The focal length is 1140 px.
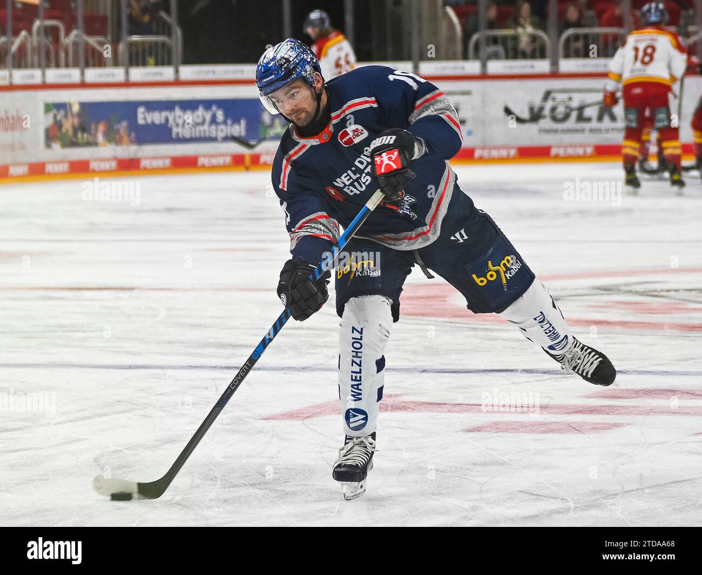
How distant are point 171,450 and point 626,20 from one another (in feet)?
40.4

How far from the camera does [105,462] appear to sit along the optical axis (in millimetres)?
3438

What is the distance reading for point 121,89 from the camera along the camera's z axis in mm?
13609

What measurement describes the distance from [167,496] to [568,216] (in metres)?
6.80

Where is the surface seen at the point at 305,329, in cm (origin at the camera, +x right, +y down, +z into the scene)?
(-21, 20, 538)

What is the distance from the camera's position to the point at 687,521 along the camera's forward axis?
2768 millimetres

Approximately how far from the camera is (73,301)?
243 inches

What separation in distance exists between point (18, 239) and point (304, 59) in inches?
234

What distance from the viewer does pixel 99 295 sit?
634 cm

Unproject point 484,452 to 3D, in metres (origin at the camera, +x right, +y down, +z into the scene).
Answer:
(0.40, 0.50, 3.46)

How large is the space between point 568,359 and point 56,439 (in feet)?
5.54

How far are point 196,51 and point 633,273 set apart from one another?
869 cm

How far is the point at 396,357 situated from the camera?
4766 millimetres

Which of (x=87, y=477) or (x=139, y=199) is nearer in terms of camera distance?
(x=87, y=477)

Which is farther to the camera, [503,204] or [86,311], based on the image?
[503,204]

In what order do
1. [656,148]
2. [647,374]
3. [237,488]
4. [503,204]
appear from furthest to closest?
[656,148] → [503,204] → [647,374] → [237,488]

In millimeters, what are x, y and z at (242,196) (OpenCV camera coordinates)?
(-1072, -896, 11250)

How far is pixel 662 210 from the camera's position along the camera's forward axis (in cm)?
966

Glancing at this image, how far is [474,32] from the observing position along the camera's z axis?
47.2 feet

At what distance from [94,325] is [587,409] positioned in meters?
2.62

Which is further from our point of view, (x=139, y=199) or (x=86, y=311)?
(x=139, y=199)

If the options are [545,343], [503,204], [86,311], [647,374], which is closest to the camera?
[545,343]

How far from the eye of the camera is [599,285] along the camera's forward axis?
21.1ft
